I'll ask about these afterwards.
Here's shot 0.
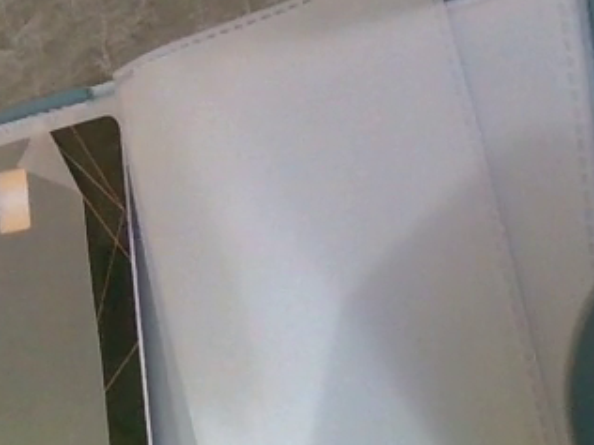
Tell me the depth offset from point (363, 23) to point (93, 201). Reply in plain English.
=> Subtracting the depth of point (363, 23) from that of point (93, 201) gives 0.026 m.
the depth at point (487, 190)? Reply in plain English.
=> The camera is separated from point (487, 190) by 0.090 m.
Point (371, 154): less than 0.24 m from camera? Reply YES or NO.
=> YES
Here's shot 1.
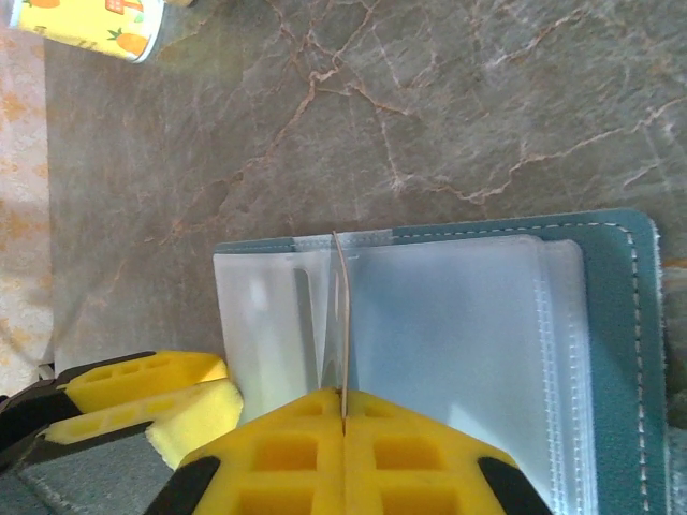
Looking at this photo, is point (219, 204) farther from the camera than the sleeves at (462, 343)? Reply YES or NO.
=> YES
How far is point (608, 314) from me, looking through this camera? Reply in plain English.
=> The distance from the camera to point (608, 314) is 0.080 m.
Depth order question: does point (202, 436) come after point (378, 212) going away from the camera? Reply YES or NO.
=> YES
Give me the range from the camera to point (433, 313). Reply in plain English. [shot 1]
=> Looking through the camera, point (433, 313) is about 0.104 m away.
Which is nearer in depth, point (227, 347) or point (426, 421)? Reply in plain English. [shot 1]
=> Of the two, point (227, 347) and point (426, 421), the one nearest the camera is point (426, 421).
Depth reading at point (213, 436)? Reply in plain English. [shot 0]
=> From the lens, point (213, 436) is about 0.111 m away.
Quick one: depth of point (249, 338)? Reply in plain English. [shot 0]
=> The depth at point (249, 338) is 0.108 m.
